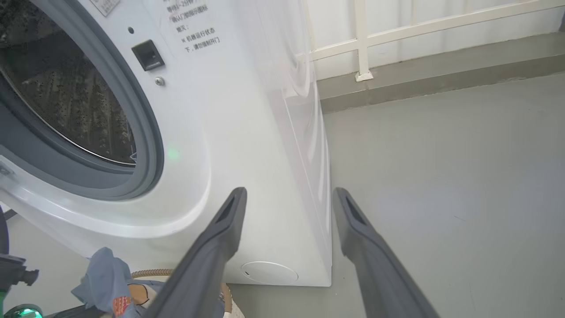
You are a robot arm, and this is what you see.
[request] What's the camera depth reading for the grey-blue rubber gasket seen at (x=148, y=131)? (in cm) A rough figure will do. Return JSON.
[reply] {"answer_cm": 23}
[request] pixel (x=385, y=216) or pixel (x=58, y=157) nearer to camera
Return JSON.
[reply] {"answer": "pixel (x=58, y=157)"}
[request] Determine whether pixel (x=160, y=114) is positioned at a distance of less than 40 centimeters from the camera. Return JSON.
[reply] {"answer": true}
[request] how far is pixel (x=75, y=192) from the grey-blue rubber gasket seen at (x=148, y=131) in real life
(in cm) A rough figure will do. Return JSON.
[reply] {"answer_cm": 24}
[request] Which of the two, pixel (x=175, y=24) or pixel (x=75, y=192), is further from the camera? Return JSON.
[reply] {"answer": "pixel (x=75, y=192)"}
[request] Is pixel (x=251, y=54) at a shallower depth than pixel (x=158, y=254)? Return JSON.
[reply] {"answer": true}
